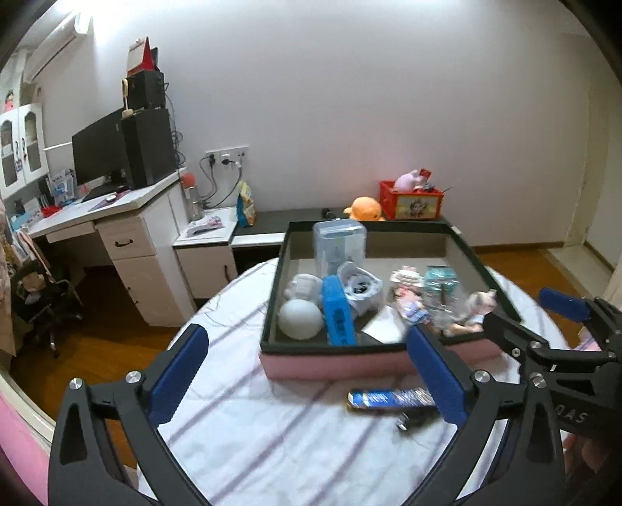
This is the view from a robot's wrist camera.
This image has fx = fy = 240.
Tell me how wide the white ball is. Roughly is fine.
0.05 m
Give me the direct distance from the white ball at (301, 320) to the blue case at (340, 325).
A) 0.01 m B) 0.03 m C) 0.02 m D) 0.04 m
D
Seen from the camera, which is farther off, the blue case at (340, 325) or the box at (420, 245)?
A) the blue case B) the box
B
